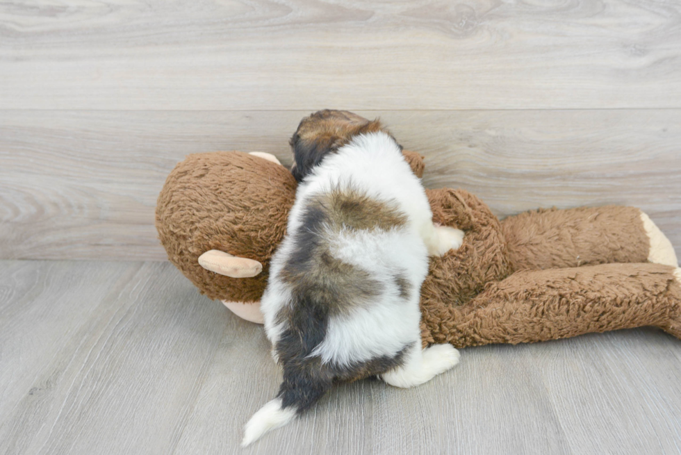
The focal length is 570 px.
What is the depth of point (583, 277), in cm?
50.6
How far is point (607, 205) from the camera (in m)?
0.586
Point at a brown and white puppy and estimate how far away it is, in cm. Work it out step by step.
Position in the image: (350, 269)
Edge pixels: (311, 405), (367, 121)
Span in the image = √((367 − 311)² + (405 − 121)²) = 289 px
Physical span ≈ 23.0 cm
Depth = focal length × physical span / span in the image = 570 × 23.0 / 289 = 45.4 cm
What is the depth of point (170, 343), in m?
0.543
